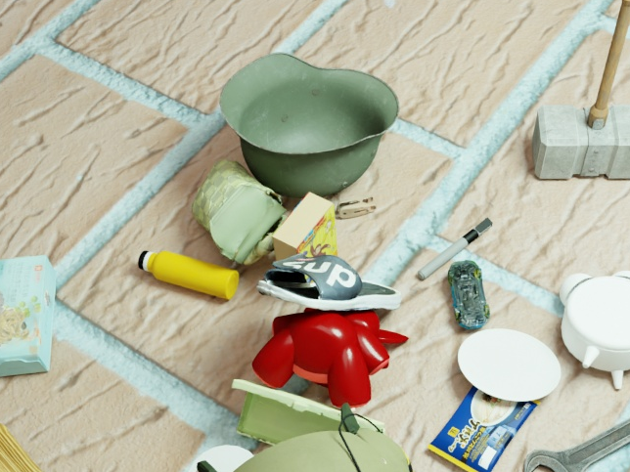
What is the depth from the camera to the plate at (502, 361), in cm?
118.0
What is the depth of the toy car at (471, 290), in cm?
124.4
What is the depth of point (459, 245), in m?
1.289
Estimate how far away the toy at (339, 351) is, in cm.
116.0
